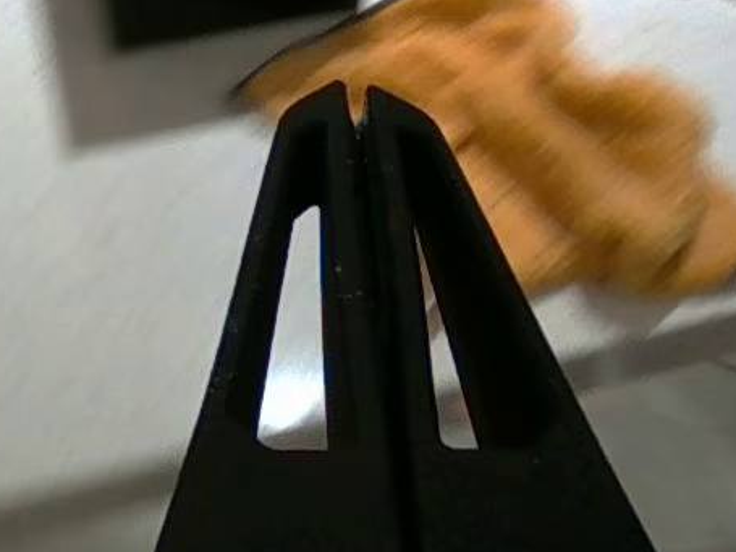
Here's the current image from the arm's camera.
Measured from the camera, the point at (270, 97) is 47.8 cm away.
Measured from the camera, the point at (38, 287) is 41.4 cm away.
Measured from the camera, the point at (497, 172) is 45.6 cm away.
